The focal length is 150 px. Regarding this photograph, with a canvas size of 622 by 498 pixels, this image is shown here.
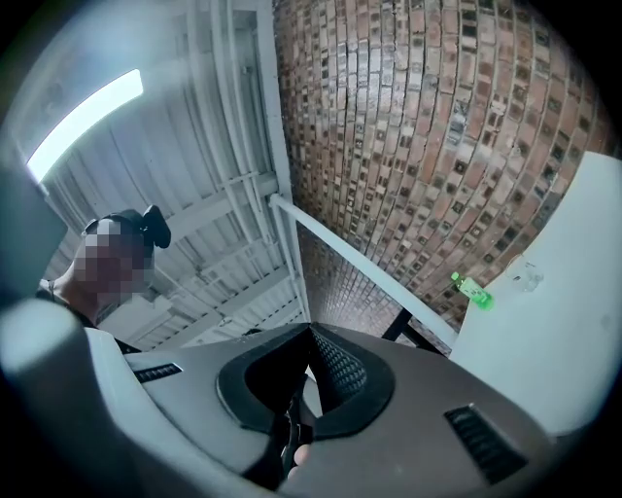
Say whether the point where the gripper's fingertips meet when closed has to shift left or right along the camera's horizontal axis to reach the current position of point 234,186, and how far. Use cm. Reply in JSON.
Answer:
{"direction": "left", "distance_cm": 79.0}

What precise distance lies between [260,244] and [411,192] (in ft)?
6.601

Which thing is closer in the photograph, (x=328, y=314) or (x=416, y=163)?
(x=416, y=163)

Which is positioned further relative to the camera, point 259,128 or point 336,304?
point 336,304

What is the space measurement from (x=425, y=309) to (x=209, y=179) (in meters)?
2.325

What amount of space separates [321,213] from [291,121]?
83.3 cm

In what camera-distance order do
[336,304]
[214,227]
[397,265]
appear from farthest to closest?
[336,304]
[214,227]
[397,265]

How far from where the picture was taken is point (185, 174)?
1.225 m

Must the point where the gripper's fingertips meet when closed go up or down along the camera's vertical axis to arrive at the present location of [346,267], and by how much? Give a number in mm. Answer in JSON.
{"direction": "down", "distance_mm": 137}

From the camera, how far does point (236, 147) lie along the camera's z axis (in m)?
1.107

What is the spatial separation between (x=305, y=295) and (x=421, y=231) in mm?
3330

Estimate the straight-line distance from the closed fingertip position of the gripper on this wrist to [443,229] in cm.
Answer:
80.3

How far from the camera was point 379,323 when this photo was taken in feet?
4.888

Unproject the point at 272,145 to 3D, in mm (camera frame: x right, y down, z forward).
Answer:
(-399, -1090, 1327)

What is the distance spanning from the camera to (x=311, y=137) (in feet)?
2.982

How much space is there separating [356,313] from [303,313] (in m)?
3.279

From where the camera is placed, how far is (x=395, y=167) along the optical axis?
2.013ft

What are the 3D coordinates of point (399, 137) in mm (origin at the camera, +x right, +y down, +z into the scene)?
(404, -507, 510)

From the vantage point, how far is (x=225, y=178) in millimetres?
1206

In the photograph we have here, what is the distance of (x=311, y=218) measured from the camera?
124.6 cm

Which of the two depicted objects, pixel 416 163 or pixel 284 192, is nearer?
pixel 416 163

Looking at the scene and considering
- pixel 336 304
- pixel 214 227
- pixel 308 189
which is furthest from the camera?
pixel 336 304

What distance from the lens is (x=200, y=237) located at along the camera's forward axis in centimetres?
174.1

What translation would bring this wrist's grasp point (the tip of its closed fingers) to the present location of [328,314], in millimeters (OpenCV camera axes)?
(390, 1318, 2825)

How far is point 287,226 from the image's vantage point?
211.1cm

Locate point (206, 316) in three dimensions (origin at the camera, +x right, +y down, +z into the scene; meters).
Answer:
(-2.109, 1.359, 2.461)

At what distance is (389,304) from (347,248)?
700 mm
